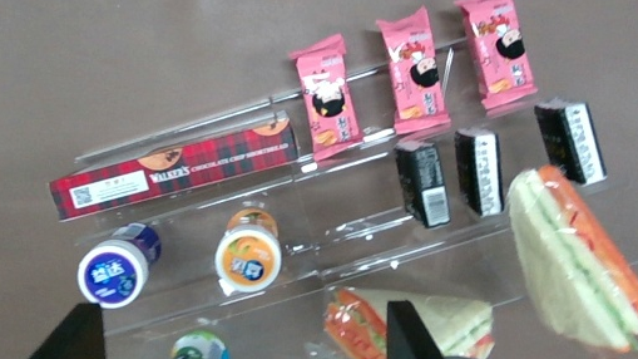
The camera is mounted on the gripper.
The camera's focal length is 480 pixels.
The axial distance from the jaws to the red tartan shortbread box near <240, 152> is thirty centimetres.
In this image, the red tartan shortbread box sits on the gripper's left.
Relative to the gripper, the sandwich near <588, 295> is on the right.
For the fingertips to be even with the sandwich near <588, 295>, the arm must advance eighteen centimetres.
